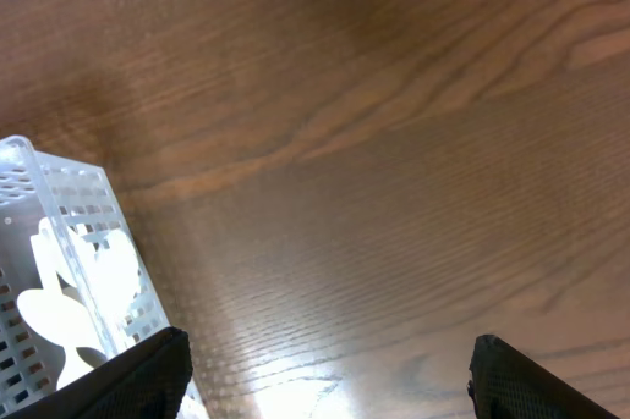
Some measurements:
Input: Could you tell me how far to the left or right the white container at pixel (9, 185) is from the fingers (inches)? Roughly is fine.
Output: left by 9 inches
Input: How far forward is the white container at pixel (9, 185), measured from the fingertips along where the gripper points (inches)? Roughly is fine.
Output: 7 inches
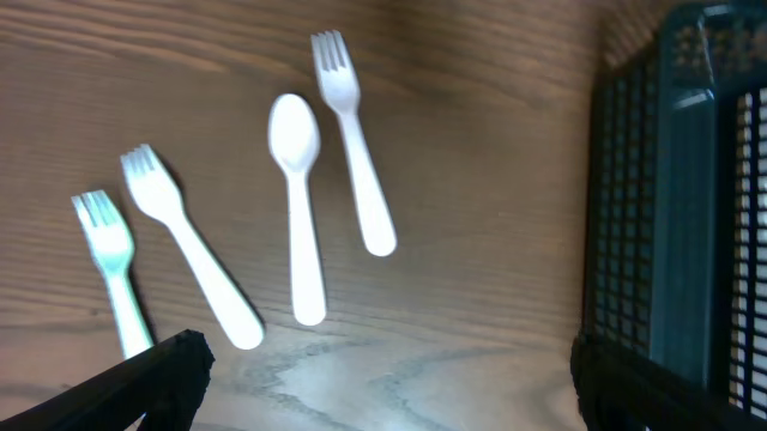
Input: Could you tell me how far to the left or right the black basket at pixel (675, 301) is from the fingers (inches)? Roughly is fine.
Output: right by 9 inches
Input: How far forward is the slim fork at pixel (337, 77), measured from the fingertips along where the gripper points (inches)? Roughly is fine.
Output: 9 inches
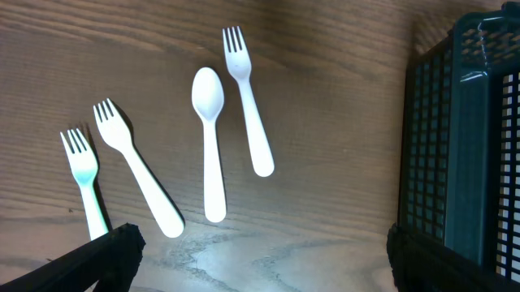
Input: Could you tell me how far to the left or right the small fork at pixel (114, 130) is from the fingers (inches)? Roughly is fine.
Output: left by 6 inches
Input: How far forward is the small fork at pixel (114, 130), measured from the fingertips along where the gripper points (inches)? Roughly is fine.
Output: 7 inches
